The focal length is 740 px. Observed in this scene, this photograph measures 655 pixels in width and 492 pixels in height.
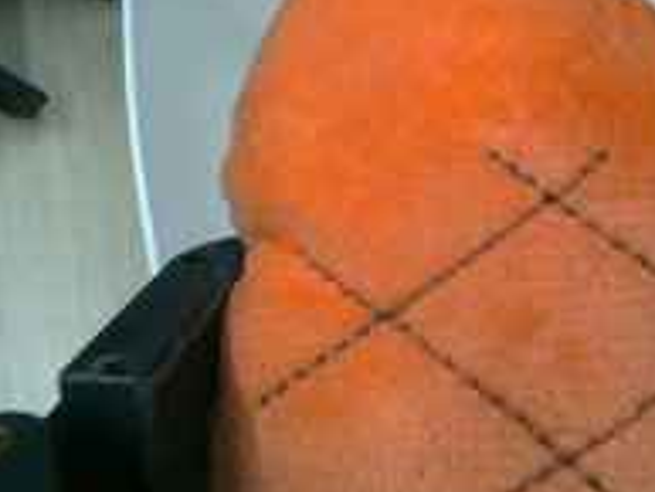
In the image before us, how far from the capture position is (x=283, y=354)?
0.243 ft

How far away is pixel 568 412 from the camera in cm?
6.4

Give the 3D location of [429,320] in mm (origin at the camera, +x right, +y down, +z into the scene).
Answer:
(10, 7, 68)

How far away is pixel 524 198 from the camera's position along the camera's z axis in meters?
0.069

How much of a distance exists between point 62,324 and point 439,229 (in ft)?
0.911

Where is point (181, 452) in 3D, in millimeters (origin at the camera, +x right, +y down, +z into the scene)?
(-14, 20, 75)

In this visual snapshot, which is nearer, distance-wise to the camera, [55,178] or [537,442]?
[537,442]

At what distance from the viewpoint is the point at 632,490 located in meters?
0.062

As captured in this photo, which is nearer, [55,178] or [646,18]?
[646,18]

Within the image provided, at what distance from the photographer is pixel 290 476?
0.071 meters

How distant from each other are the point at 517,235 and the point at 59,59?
367 mm

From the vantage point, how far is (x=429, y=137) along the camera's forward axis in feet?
0.237

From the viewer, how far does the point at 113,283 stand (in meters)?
0.326

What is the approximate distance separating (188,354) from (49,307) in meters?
0.268

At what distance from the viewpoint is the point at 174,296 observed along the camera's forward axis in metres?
0.083
